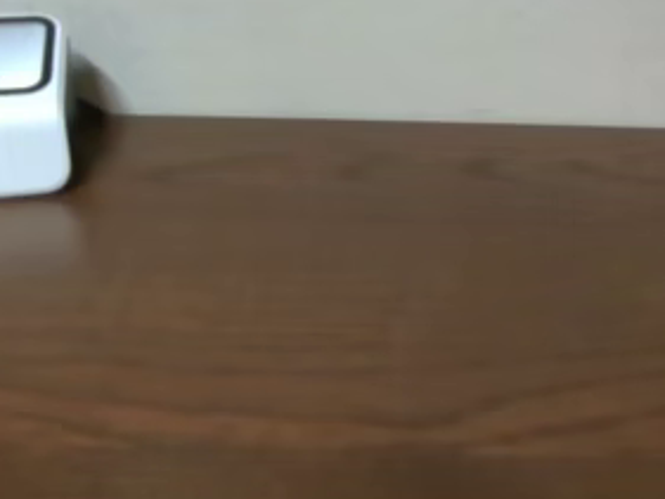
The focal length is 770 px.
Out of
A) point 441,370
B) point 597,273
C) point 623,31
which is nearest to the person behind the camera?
point 441,370

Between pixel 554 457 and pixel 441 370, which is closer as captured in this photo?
pixel 554 457

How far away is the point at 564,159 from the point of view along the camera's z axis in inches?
21.70

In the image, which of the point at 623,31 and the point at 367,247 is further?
the point at 623,31

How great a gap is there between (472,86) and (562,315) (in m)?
0.257

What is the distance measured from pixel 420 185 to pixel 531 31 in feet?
0.525

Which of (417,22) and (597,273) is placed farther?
(417,22)

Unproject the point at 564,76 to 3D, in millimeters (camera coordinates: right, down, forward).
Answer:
(180, -134, 585)

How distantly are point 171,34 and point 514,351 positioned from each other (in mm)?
366

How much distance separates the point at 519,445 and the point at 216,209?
25.2 centimetres

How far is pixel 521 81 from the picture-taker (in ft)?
1.931

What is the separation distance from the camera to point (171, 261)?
0.439 metres

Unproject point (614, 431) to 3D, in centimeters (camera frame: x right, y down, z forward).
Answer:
(12.0, 7.8, 32.4)

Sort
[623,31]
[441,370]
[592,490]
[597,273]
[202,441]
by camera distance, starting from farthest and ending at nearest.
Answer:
[623,31] > [597,273] > [441,370] > [202,441] > [592,490]

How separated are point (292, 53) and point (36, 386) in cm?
33.2

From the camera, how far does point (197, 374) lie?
358mm

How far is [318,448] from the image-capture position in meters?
0.320

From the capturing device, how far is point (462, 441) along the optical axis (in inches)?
12.66

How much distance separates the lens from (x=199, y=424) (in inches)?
13.05

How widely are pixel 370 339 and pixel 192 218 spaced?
158 millimetres

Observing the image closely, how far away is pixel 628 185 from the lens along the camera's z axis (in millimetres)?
515

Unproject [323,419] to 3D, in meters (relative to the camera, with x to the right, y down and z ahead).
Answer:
(-0.004, 0.073, 0.333)

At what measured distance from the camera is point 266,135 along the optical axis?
581 millimetres
